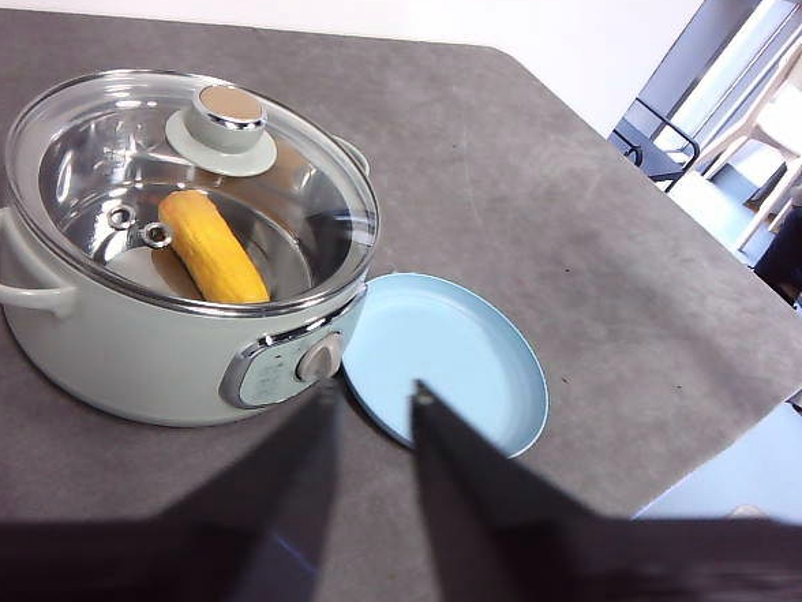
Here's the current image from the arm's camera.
If the end effector travels 15cm straight along where it's pointed, does it stop short of the corn? Write 1 for yes and 0 for no. 1
what's the side-to-side gap from the fingers to the corn
(Unit: cm) No need to be exact. 12cm left to line up with the corn.
